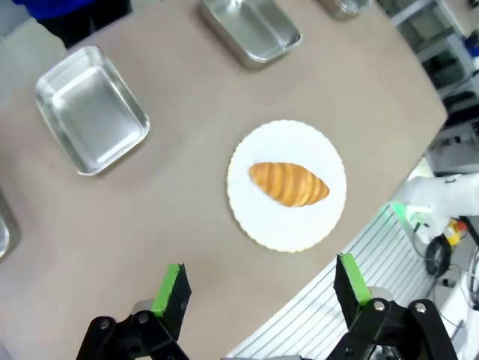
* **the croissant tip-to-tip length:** 12 centimetres.
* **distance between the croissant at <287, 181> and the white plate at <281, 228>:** 8 centimetres.
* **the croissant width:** 7 centimetres.
